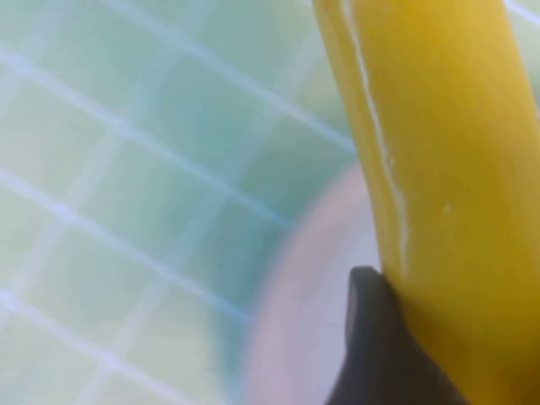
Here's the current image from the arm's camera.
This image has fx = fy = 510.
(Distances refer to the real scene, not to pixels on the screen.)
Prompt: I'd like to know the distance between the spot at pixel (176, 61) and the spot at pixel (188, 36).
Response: 0.011 m

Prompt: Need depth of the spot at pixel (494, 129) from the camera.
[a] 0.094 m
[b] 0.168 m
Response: a

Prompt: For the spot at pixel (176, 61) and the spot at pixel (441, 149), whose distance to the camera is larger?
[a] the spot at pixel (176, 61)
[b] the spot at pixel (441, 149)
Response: a

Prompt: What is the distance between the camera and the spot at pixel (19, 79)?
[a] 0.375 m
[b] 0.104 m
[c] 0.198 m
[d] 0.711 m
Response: c

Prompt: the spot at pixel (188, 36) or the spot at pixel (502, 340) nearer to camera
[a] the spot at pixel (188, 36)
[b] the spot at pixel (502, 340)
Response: b

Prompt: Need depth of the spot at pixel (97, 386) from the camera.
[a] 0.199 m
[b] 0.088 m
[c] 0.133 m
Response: a

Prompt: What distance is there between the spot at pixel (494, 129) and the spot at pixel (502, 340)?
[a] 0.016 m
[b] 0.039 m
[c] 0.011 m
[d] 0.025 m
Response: b

